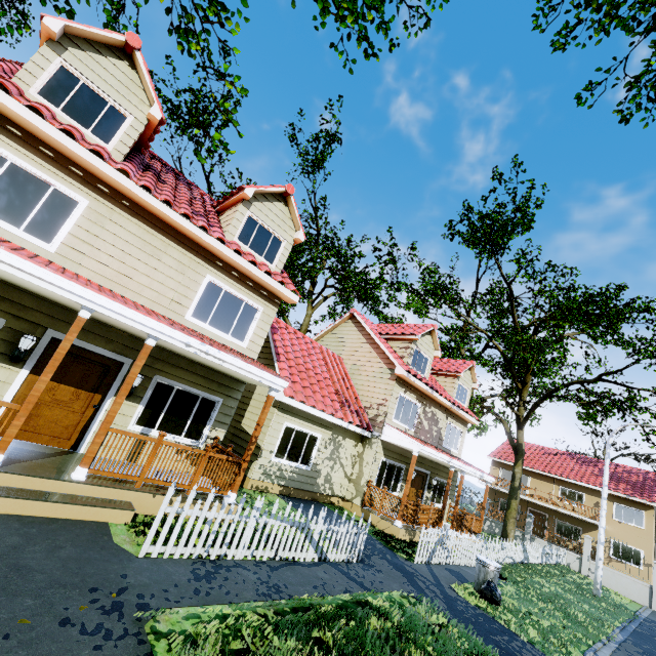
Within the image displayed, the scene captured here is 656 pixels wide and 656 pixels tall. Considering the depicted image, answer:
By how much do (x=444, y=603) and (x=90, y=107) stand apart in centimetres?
1413

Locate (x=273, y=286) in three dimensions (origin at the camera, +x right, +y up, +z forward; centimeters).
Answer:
(-168, 127, 1007)

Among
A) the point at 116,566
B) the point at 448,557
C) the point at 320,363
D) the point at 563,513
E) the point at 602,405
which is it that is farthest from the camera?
the point at 563,513

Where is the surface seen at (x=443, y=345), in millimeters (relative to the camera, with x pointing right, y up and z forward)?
(12711, -1977, 36156)

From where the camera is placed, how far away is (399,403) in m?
15.3

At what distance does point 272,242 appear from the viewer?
35.0ft

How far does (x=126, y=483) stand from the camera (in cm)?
646

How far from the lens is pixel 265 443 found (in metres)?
11.5

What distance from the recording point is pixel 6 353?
650 centimetres

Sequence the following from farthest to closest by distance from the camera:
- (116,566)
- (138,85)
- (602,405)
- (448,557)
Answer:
(602,405) > (448,557) > (138,85) > (116,566)

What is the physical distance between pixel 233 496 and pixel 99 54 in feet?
35.0

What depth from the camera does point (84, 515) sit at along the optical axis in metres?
5.42

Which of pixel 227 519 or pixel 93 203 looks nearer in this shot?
pixel 227 519

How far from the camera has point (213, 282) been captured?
9.34m

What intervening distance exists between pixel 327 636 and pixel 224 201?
1100cm

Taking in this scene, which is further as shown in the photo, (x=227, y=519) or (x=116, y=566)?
(x=227, y=519)

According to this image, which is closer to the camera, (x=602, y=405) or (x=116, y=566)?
(x=116, y=566)

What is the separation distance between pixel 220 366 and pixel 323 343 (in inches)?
482

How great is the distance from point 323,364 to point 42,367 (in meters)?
10.4

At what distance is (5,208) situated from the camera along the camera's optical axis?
653cm

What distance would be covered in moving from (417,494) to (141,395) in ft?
46.0

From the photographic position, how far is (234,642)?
12.8 ft

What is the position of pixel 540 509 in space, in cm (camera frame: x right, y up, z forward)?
(2089, -1787, 3222)
